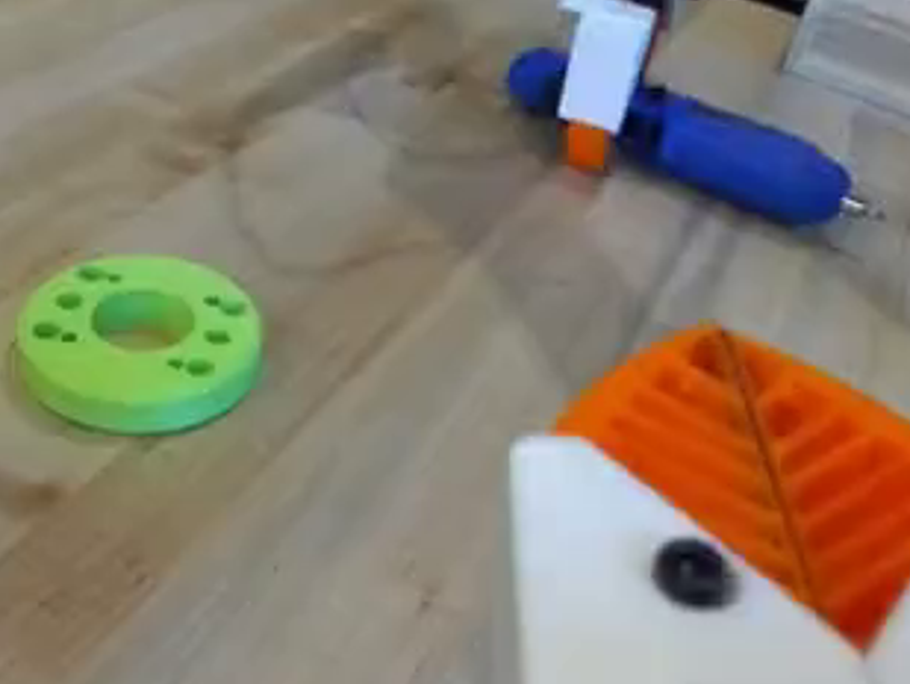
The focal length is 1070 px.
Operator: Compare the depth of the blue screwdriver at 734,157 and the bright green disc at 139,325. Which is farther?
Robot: the blue screwdriver
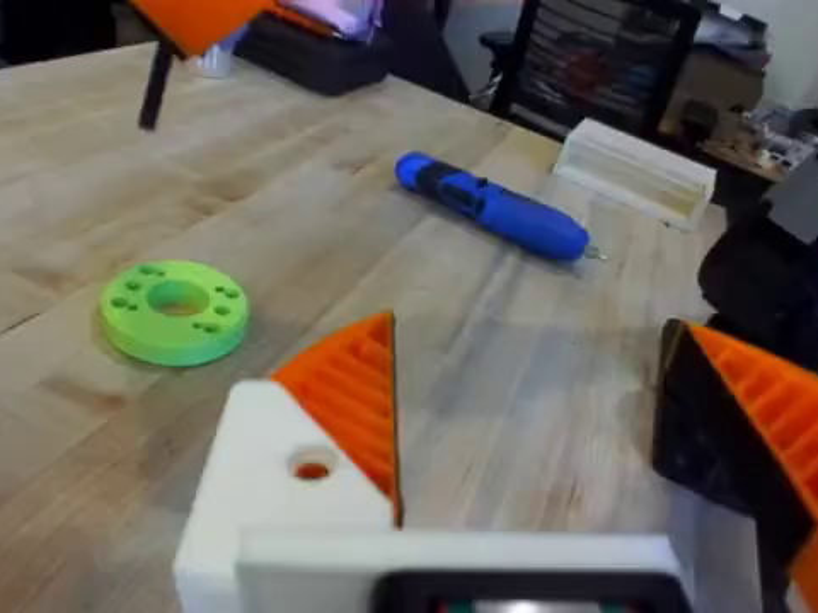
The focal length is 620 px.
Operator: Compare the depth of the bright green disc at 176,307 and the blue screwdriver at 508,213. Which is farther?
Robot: the blue screwdriver
